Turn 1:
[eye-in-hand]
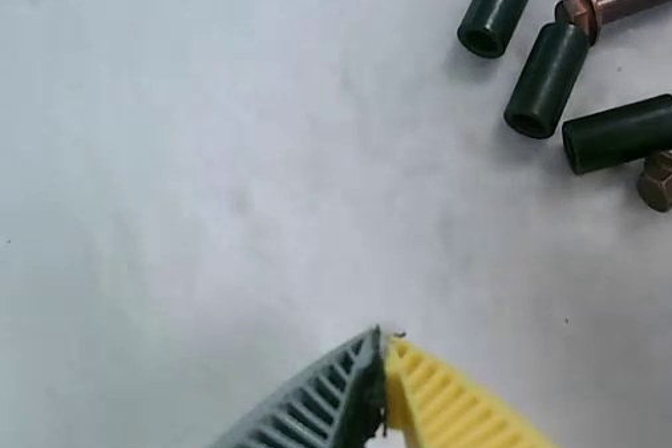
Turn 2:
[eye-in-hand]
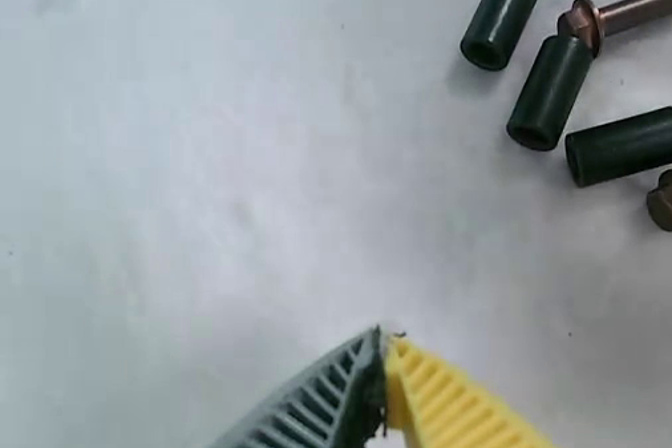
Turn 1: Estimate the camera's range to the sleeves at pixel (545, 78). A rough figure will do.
The depth is 7 inches.
